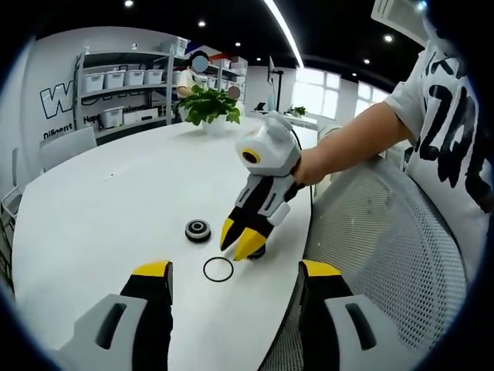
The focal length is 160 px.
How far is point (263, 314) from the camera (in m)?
0.159
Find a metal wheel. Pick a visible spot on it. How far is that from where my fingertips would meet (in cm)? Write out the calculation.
Where the fingertips would meet: at (247, 265), depth: about 11.6 cm
Metal wheel: at (198, 230), depth: about 25.1 cm
Ahead = object depth - fingertip depth = 25.1 - 11.6 = 13.5 cm
Right of the fingertips: about -7.4 cm
Down from the fingertips: about 0.9 cm
Distance = sqrt(ahead^2 + right^2 + down^2) = sqrt(13.5^2 + (-7.4)^2 + 0.9^2) = 15.4 cm
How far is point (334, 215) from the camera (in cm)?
29.8
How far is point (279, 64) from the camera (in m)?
4.248
